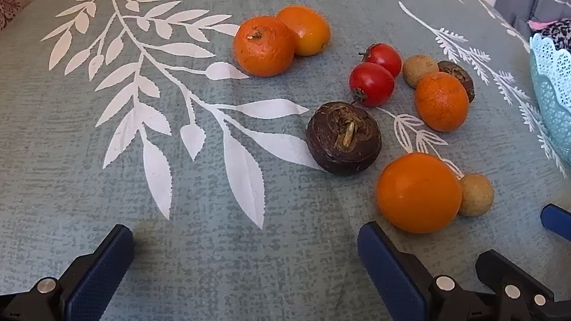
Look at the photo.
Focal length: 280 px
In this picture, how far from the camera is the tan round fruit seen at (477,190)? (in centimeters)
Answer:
10.6 centimeters
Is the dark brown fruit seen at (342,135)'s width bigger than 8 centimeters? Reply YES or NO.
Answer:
NO
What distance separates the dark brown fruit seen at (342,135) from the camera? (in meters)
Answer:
0.125 meters
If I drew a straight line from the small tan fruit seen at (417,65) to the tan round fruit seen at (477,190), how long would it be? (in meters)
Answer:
0.098 meters
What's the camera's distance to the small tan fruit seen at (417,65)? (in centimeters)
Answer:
16.3 centimeters
